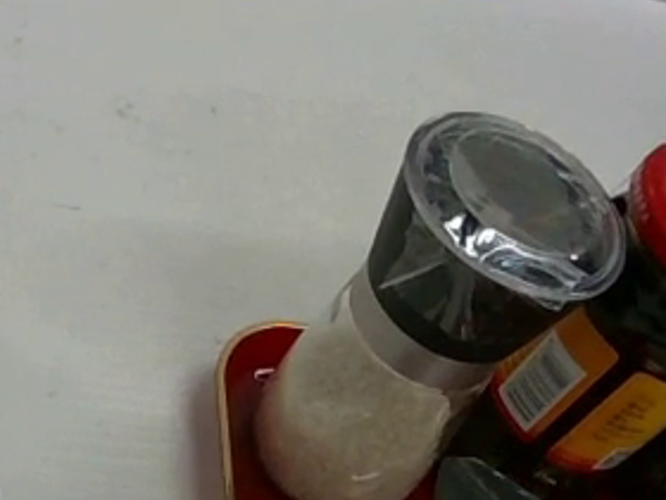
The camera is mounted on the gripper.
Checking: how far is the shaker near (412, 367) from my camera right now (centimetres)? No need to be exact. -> Approx. 26 centimetres
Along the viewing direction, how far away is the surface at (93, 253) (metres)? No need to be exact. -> Approx. 0.36 metres
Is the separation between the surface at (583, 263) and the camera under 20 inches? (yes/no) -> Yes
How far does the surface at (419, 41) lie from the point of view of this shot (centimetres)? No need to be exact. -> Approx. 55 centimetres
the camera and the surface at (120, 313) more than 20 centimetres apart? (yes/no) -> Yes
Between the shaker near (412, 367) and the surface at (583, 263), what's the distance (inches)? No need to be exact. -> Approx. 2 inches
